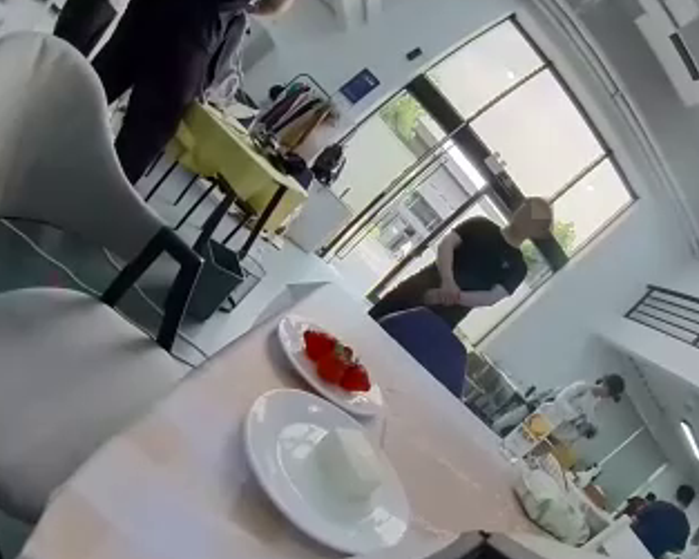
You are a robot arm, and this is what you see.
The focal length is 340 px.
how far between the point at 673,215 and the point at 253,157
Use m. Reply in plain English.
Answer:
I get 5.65 m.
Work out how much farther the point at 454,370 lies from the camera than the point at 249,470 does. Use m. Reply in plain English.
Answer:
Depth difference is 0.97 m.
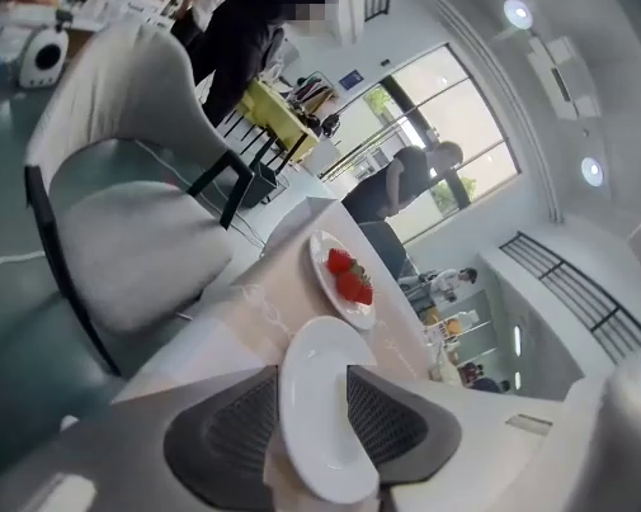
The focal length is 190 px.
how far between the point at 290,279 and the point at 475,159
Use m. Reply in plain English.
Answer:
I get 5.12 m.
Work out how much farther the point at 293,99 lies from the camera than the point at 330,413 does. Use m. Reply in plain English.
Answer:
Depth difference is 1.11 m.
